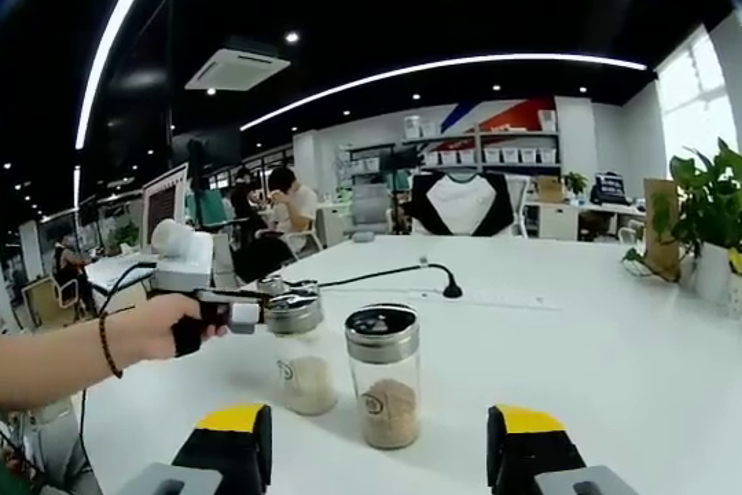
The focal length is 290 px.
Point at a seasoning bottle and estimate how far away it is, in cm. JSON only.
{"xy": [379, 330], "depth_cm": 19.0}
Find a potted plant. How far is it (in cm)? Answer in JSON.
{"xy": [576, 182], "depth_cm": 240.1}
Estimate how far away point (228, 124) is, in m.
1.694
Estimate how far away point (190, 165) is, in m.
1.526
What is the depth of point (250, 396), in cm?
30.0
